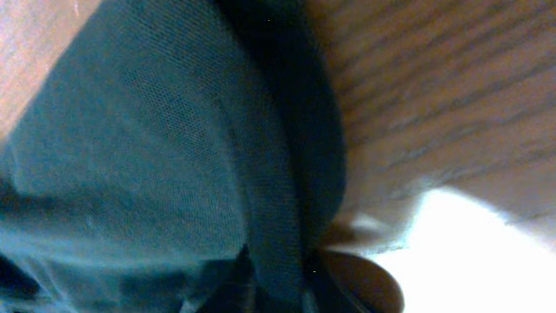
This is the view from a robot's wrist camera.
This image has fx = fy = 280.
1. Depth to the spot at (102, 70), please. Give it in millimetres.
93 mm.
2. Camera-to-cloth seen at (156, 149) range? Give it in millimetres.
97 mm.
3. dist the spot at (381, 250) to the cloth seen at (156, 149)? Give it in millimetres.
80 mm.
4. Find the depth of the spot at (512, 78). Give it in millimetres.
55 mm.
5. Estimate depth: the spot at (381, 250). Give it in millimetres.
85 mm.
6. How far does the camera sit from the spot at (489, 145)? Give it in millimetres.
62 mm.
